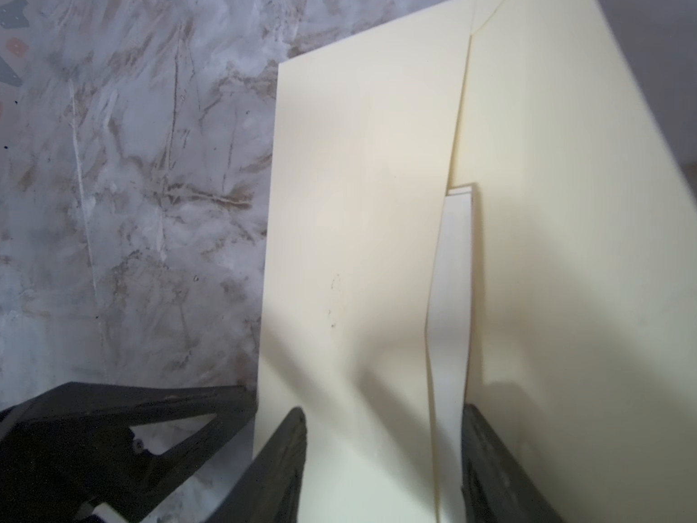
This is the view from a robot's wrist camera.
**is the narrow white strip at (x=453, y=285) on the gripper's right side
Options: No | Yes**
Yes

**For alignment with the narrow white strip at (x=453, y=285), how much vertical motion in the tool frame does the gripper need?
Options: up 3.1 centimetres | down 3.1 centimetres**
up 3.1 centimetres

**What's the depth to the narrow white strip at (x=453, y=285)?
Options: 5.7 centimetres | 3.2 centimetres | 10.3 centimetres**
10.3 centimetres

